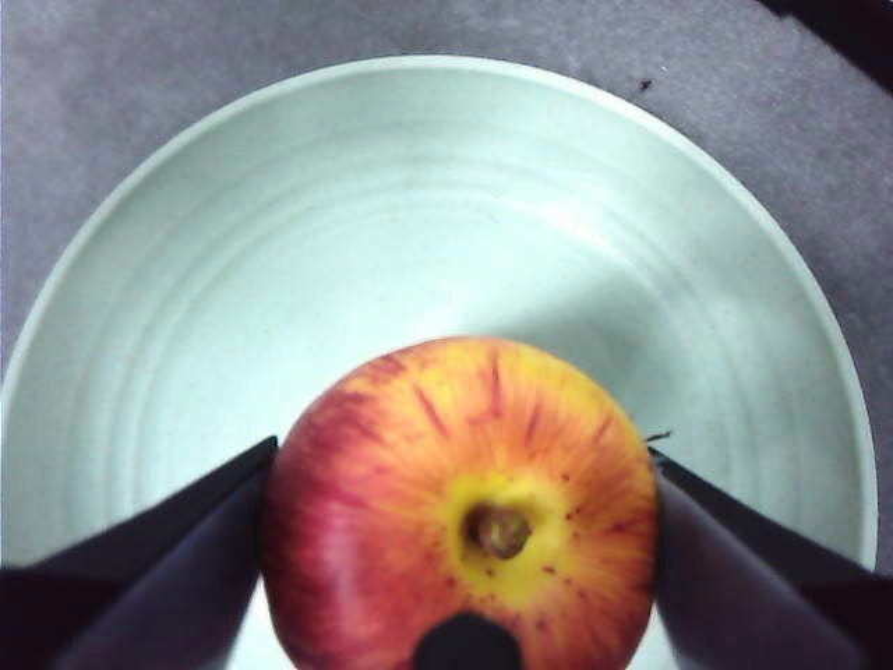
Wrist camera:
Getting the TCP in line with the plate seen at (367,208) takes 0.024 m to the left and 0.042 m up.
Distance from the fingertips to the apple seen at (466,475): 0.038 m.
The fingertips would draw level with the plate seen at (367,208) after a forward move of 0.058 m.
